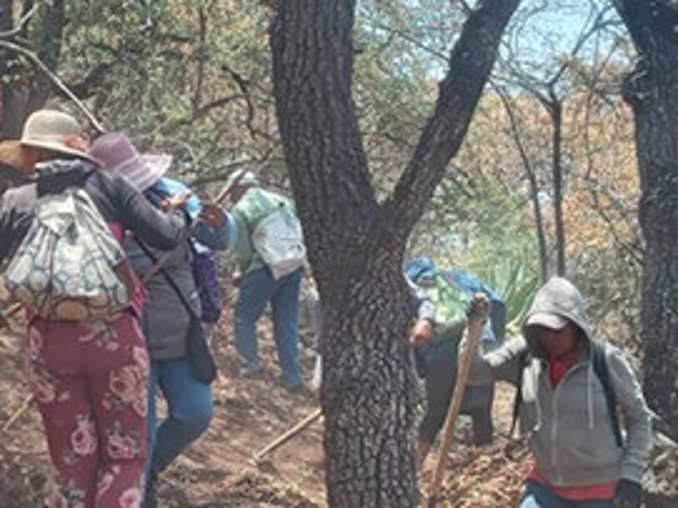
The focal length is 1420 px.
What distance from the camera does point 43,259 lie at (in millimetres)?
4879

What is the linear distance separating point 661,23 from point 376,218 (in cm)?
626

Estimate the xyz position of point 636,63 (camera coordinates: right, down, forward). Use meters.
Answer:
(2.00, -1.30, 10.13)

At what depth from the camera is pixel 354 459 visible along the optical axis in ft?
14.1

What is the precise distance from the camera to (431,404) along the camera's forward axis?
8.23m

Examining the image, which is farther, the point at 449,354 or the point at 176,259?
the point at 449,354

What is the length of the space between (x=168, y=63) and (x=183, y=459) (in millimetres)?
5941

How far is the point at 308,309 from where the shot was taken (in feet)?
49.8

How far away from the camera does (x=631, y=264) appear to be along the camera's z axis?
1530 centimetres

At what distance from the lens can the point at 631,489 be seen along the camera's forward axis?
629 cm

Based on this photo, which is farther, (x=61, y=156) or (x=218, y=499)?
(x=218, y=499)

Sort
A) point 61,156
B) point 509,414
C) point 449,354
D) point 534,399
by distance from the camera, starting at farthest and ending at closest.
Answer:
point 509,414 > point 449,354 > point 534,399 > point 61,156

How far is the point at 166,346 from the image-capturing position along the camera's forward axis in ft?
19.0

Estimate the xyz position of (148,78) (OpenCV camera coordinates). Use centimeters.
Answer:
(-172, -159, 1282)

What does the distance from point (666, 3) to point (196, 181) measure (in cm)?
417

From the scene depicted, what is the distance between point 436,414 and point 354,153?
412 centimetres

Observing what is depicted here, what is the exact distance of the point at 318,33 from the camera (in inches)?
168

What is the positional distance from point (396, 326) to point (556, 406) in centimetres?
208

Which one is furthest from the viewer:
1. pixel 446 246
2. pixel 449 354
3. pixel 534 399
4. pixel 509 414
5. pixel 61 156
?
pixel 446 246

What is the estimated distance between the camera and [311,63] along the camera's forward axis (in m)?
4.27

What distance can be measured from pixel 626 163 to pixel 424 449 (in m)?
14.2

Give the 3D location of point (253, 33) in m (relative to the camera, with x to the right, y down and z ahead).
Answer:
(-0.80, -2.06, 13.35)

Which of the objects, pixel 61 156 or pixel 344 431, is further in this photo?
pixel 61 156
